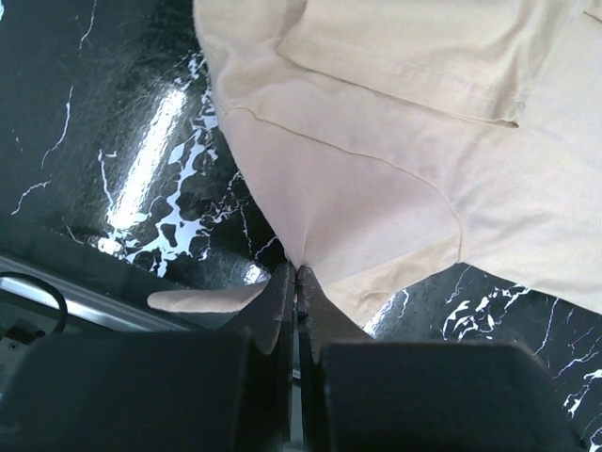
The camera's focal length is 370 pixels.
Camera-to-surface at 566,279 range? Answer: Around 12.4 inches.
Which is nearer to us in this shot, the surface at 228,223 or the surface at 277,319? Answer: The surface at 277,319.
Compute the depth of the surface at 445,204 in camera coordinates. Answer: Around 10.6 inches.
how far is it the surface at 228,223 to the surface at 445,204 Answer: Around 6.2 inches.
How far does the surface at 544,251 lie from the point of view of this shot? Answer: Around 11.9 inches.
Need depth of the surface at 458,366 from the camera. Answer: Around 1.3 inches.
